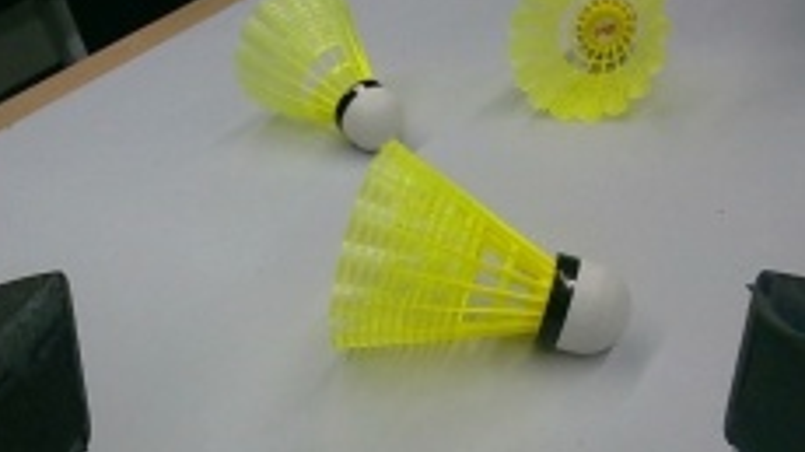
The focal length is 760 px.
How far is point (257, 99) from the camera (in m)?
0.362
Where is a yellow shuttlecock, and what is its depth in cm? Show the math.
Pixel: (589, 26)
Edge pixels: (512, 36), (666, 36)
Apparent size = 666 - 512 = 154 px
Real size ≈ 6.3 cm
Depth = focal length * real size / apparent size = 760 * 6.3 / 154 = 31.1 cm
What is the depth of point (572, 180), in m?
0.294
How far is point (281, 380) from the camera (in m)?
0.237
